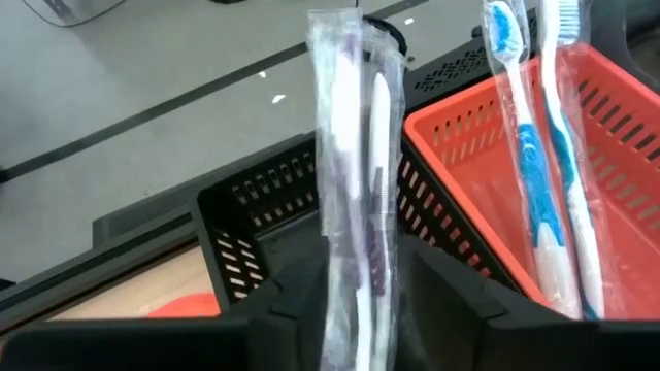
In the camera view, which side of the toothbrush @ (x=553, y=266), right or left, faces toward the gripper?
[A] right
[B] left
Answer: B
Is the toothbrush @ (x=553, y=266) closer to the image's left edge than to its right edge?
[A] no
[B] yes
Answer: A
Which direction, left or right, would a camera pan that heads away from the orange basket @ (x=455, y=130)?
[A] left
[B] right
Answer: A
